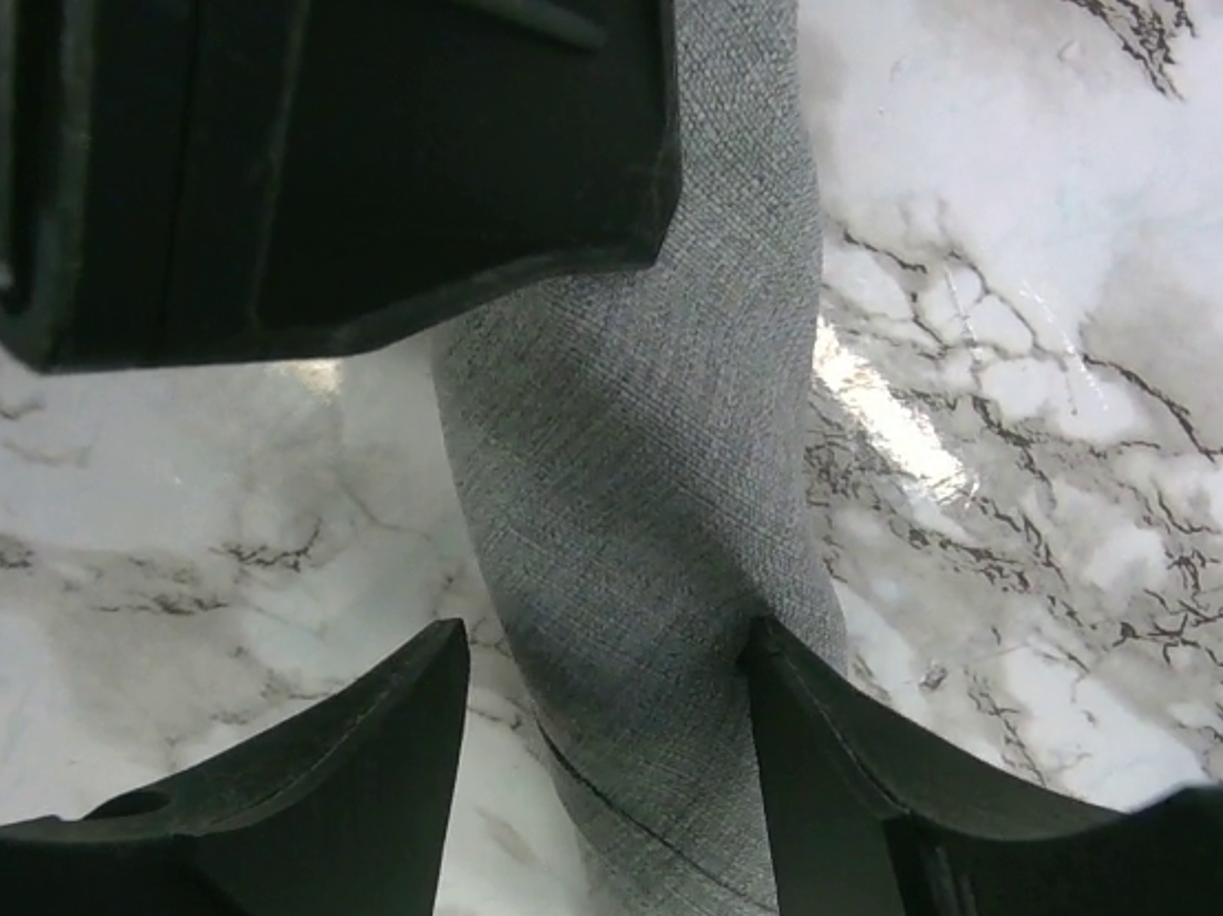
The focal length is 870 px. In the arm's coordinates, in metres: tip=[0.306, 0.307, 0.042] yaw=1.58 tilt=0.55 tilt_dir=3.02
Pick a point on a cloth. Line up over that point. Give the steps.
Cloth: pixel (623, 407)
Going straight down, the gripper lands at: (606, 642)
Error right in the image ≈ 0.003 m
Error up in the image ≈ 0.042 m
Image right, in the arm's axes = (cos(yaw), sin(yaw)) = (cos(1.58), sin(1.58)) = (-0.009, 1.000)
Image up, in the arm's axes = (-sin(yaw), cos(yaw)) = (-1.000, -0.009)
Move = error right · image right + error up · image up = 0.003 · (-0.009, 1.000) + 0.042 · (-1.000, -0.009) = (-0.042, 0.003) m
Goal = tip + move = (0.306, 0.307) + (-0.042, 0.003) = (0.264, 0.310) m
Distance to move = √((-0.042)² + 0.003²) = 0.042 m
Lined up before the move (within 0.02 m)? 0.042 ≥ 0.02, so no
